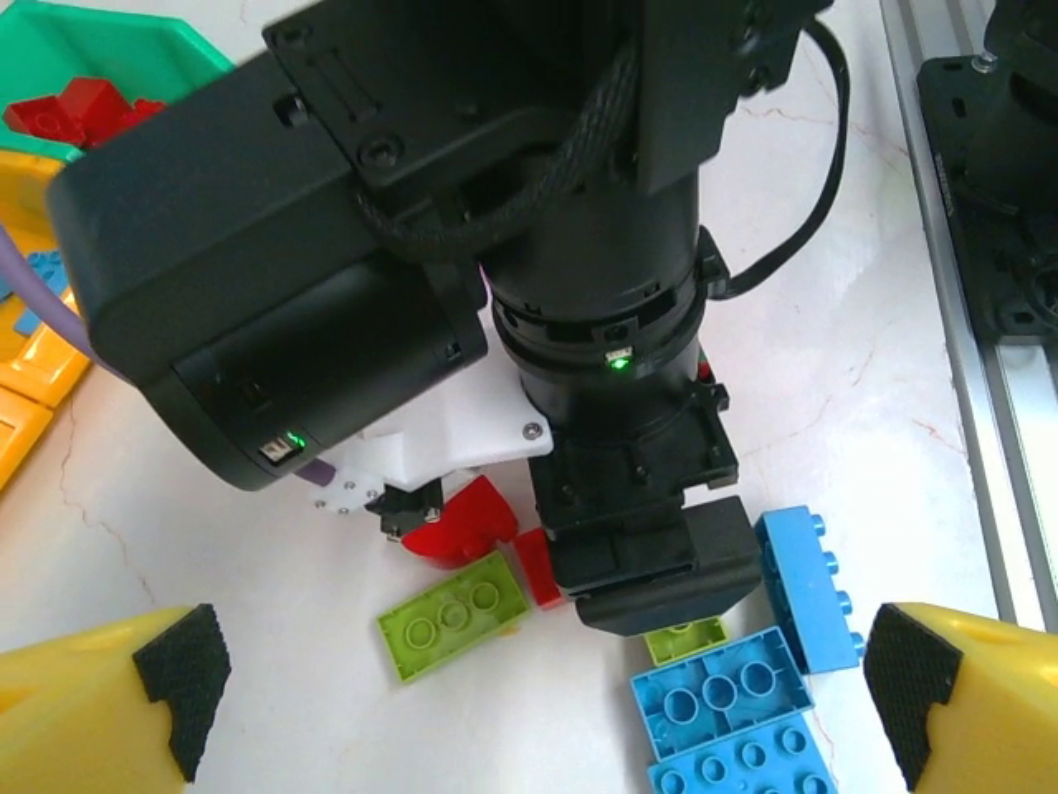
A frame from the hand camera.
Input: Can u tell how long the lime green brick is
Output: I'd guess 6 centimetres.
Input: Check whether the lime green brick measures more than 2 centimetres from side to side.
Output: yes
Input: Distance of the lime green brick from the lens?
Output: About 29 centimetres.
